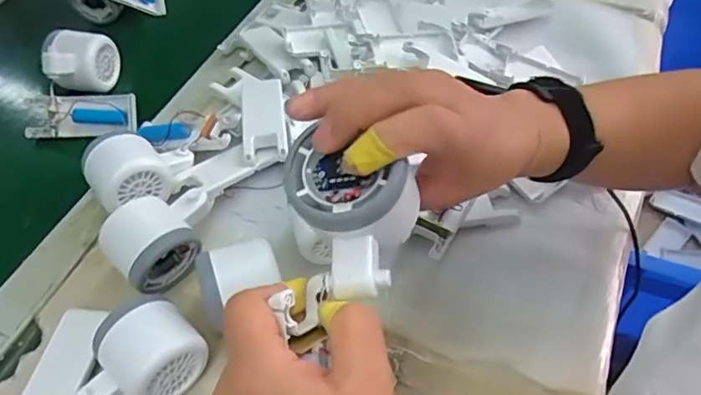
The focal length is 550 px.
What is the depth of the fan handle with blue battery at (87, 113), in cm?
53.5
